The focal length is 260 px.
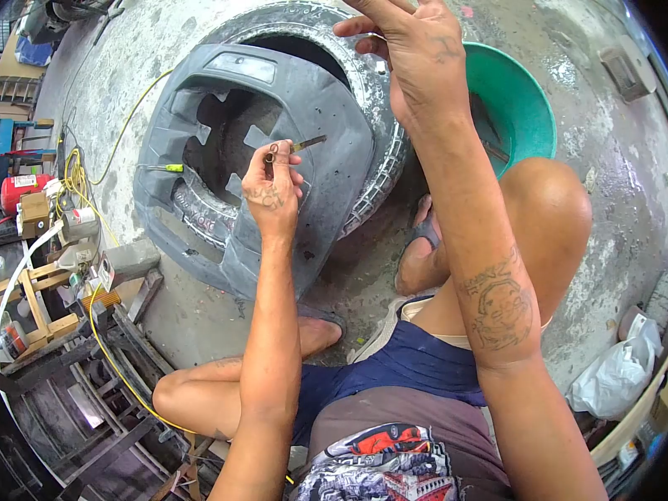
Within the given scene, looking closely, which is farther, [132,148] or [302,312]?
[132,148]

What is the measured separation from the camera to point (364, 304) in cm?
69.5

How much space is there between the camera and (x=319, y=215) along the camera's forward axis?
1.350 ft

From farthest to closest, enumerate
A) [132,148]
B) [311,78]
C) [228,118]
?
1. [132,148]
2. [228,118]
3. [311,78]

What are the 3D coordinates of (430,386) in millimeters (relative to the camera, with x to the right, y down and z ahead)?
(143, 197, 317)

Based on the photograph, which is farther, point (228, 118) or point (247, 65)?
point (228, 118)

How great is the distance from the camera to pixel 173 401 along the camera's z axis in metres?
0.349

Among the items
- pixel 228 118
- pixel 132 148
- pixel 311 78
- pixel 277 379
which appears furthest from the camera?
pixel 132 148

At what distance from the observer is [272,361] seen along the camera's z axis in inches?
11.90

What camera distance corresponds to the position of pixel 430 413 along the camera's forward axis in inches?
11.16

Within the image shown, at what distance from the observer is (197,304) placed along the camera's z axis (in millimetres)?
839

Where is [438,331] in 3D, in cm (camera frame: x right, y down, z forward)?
(14.7, 11.2, 32.6)

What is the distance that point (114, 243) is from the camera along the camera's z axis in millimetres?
913

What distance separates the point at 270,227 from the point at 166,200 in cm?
36.9

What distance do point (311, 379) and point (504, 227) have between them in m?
0.440

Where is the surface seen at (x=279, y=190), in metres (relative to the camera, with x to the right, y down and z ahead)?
(-0.068, -0.075, 0.312)

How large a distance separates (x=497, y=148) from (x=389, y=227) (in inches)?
13.25

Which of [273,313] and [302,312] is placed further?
[302,312]

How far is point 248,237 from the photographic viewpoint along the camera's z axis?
433 mm

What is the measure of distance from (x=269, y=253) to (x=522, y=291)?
0.283 m

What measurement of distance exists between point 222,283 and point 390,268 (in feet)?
1.356

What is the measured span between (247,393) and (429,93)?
1.219ft

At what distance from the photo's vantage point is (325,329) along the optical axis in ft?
2.121
